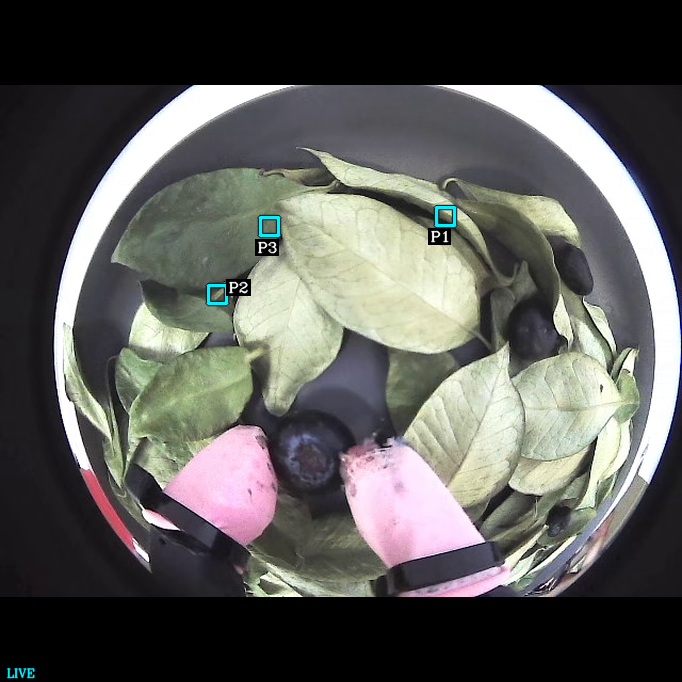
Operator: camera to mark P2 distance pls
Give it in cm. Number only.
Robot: 10.8
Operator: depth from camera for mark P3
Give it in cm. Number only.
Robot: 10.3
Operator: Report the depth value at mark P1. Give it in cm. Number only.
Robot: 10.2
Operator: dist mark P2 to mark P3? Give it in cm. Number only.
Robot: 2.4
